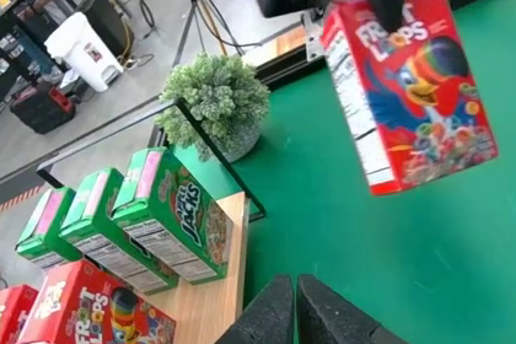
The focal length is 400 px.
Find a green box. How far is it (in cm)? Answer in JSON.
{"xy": [91, 234], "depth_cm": 34.8}
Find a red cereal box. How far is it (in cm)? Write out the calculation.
Pixel: (399, 70)
Edges: (342, 104), (467, 63)
Size in pixels = sqrt((467 - 342)^2 + (104 - 63)^2) = 132 px
Physical size: about 8.1 cm
Depth = focal length * physical size / size in pixels = 400 * 8.1 / 132 = 24.5 cm
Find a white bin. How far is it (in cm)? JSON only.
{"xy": [75, 46], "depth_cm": 341.6}
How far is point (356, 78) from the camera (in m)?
0.25
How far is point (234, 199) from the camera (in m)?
0.46
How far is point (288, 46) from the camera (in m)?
0.69
